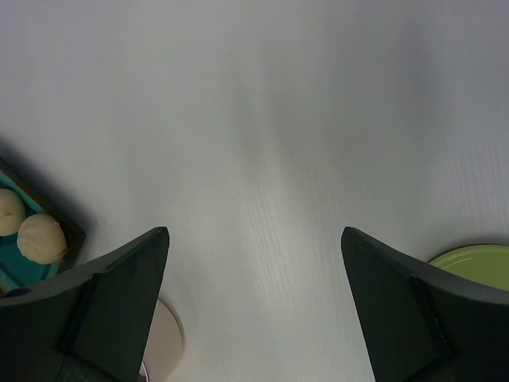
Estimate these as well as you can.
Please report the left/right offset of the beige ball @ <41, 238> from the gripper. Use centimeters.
Estimate: 23.3 centimeters to the left.
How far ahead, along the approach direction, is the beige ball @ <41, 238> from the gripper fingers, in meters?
0.100 meters or so.
